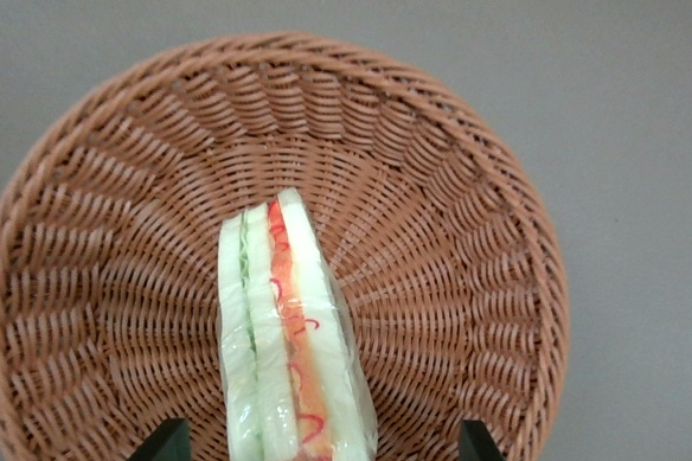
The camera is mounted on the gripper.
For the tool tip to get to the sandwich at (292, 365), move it 1.4 cm left, 1.8 cm up and 1.5 cm forward.
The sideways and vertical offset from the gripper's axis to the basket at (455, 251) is 6.8 cm right and 5.1 cm up.
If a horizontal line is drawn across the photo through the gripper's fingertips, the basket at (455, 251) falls above it.
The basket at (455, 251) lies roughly 14.6 cm from the fingertips.
